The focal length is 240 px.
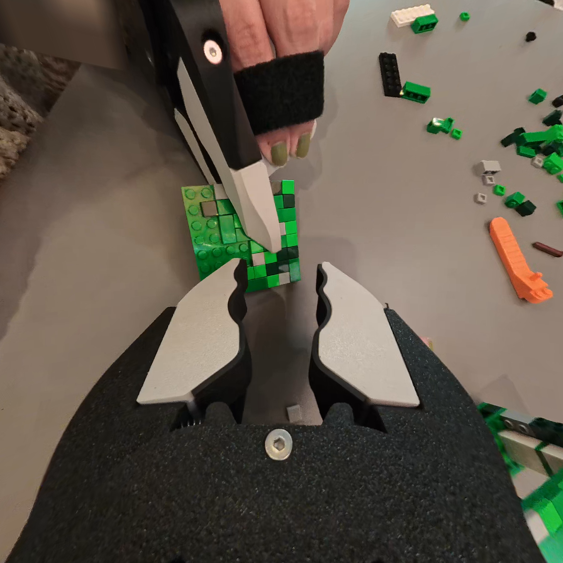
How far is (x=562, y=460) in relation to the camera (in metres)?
0.115

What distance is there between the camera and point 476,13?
0.861 ft

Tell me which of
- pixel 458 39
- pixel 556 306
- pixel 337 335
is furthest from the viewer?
pixel 458 39

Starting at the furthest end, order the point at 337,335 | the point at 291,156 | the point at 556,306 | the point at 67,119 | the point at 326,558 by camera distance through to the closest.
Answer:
the point at 556,306, the point at 67,119, the point at 291,156, the point at 337,335, the point at 326,558

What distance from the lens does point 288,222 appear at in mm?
147

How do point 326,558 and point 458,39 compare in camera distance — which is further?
point 458,39

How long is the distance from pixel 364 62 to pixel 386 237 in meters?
0.178

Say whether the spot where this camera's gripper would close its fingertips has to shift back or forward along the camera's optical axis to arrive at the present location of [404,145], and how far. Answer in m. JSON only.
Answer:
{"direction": "forward", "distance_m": 0.065}

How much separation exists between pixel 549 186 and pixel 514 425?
0.726 feet

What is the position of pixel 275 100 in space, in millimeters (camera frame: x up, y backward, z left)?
(74, -97, 2)

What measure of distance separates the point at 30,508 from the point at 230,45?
234mm

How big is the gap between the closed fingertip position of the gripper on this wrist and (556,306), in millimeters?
232

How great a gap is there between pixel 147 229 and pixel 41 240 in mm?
63

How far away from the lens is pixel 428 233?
19.2cm

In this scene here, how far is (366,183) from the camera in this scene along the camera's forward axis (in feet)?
0.638

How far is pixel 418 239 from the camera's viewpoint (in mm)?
190

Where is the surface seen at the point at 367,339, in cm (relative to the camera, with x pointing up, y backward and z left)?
(-1.9, -7.9, -2.9)

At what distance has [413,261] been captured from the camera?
0.184m

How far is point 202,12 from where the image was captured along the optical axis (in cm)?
7.3

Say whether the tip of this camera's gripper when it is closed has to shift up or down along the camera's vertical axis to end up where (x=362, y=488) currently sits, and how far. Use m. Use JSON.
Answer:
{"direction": "down", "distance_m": 0.048}

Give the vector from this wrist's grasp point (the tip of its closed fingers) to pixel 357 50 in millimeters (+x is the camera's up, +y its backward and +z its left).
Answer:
(211, -83, -73)

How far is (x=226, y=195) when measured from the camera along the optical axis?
0.131 meters

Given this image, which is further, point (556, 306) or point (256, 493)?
point (556, 306)

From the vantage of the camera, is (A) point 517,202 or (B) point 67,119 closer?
(B) point 67,119

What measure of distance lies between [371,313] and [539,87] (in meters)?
0.359

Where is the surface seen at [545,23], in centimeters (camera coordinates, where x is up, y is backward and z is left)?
(30.1, -27.5, -30.8)

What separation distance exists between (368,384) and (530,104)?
14.10 inches
